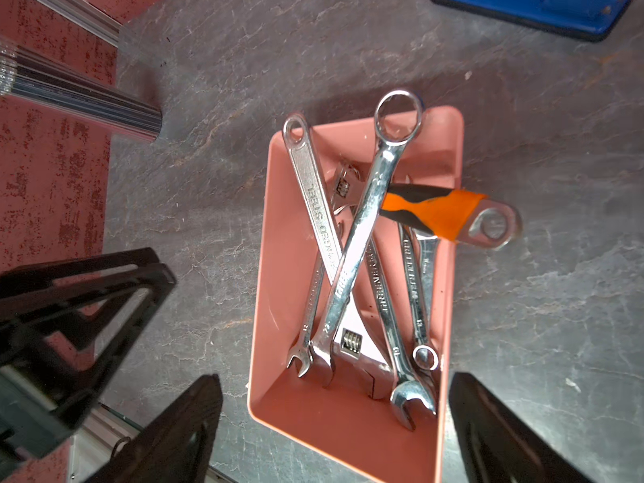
**How much distance separates the camera from point [584, 347] in cm? Use a full sentence.**
Point [584, 347] has a depth from the camera of 19.2 cm.

**Give the 3D distance separating the long combination wrench at pixel [357, 234] and the orange-handled adjustable wrench at pixel [435, 209]. (Unit: cm) Use a full sentence.**
The distance separating the long combination wrench at pixel [357, 234] and the orange-handled adjustable wrench at pixel [435, 209] is roughly 7.0 cm.

**Depth of the orange-handled adjustable wrench at pixel [435, 209] from the viewer in cm? Use a full sentence.**
From where the picture was taken, the orange-handled adjustable wrench at pixel [435, 209] is about 15.9 cm away.

**Which is nearer to us in this shot, point [490, 228] or point [160, 276]? Use a full sentence.**
Between point [490, 228] and point [160, 276], the one more in the foreground is point [490, 228].

**what is distance of the long combination wrench at pixel [357, 234] to the camera
(Unit: cm) Use a full sentence.**
The long combination wrench at pixel [357, 234] has a depth from the camera of 21.6 cm.

**Straight-line distance, point [191, 120] to point [160, 276] in cm? Use a full sentence.**
Between point [191, 120] and point [160, 276], the distance is 35.6 cm.

